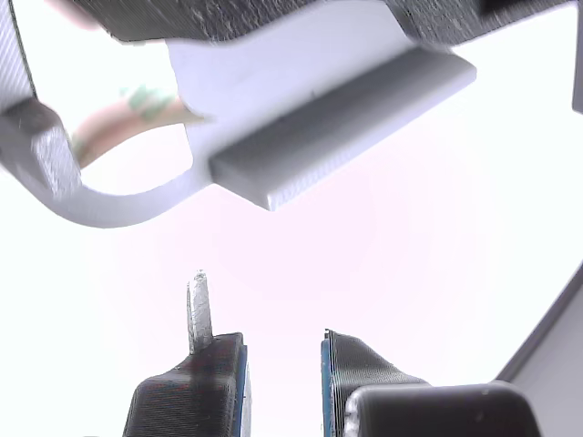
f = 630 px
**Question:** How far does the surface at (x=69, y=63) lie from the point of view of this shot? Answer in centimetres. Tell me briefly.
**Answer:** Measured from the camera, the surface at (x=69, y=63) is 10.9 centimetres away.

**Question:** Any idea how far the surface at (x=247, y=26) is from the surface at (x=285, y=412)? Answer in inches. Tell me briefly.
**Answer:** The estimated distance from the surface at (x=285, y=412) to the surface at (x=247, y=26) is 9.6 inches.

